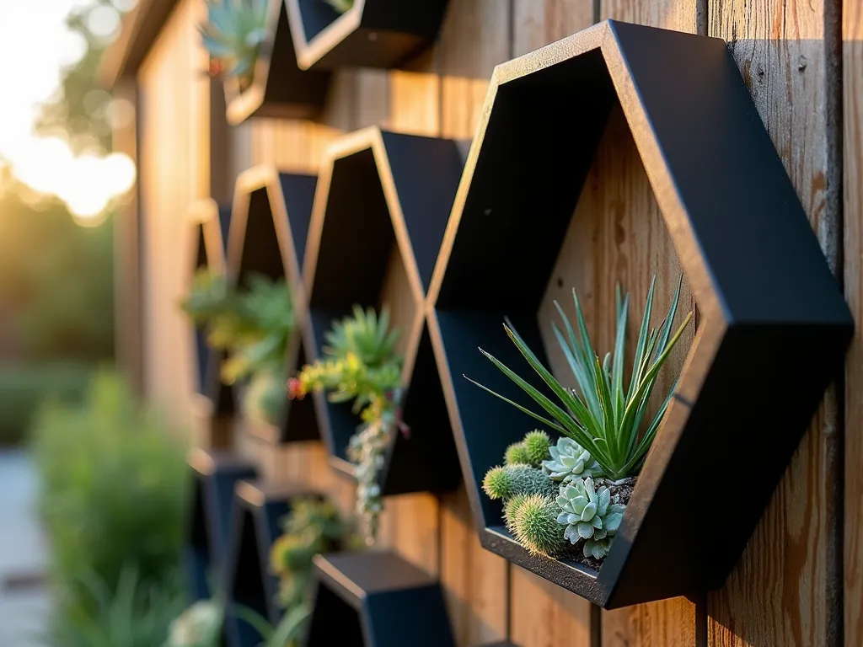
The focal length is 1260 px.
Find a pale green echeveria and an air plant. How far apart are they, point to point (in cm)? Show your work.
Pale green echeveria: at (589, 515), depth ≈ 78.8 cm
Air plant: at (603, 387), depth ≈ 80.6 cm
Gap across the image ≈ 8.1 cm
Depth gap = 80.6 − 78.8 = 1.8 cm
Straight-line distance = √(gap across the image² + depth gap²) = √(8.1² + 1.8²) = 8.3 cm
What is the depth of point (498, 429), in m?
0.948
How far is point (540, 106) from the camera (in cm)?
88.5
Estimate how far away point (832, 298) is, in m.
0.740
